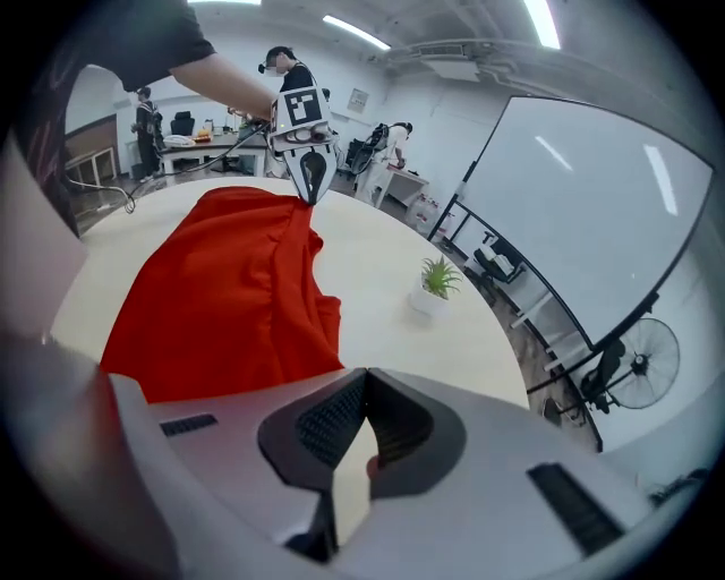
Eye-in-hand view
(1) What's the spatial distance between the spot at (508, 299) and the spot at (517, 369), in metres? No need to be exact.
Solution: Straight line: 2.65 metres.
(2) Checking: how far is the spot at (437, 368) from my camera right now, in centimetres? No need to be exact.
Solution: It's roughly 21 centimetres from the lens.
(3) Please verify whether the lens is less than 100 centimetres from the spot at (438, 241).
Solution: No.
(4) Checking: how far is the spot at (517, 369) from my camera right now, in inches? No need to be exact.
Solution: Somewhere near 10 inches.
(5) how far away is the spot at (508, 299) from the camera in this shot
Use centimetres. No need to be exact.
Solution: It's roughly 218 centimetres from the lens.
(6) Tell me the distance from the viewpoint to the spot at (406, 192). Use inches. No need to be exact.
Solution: Roughly 131 inches.
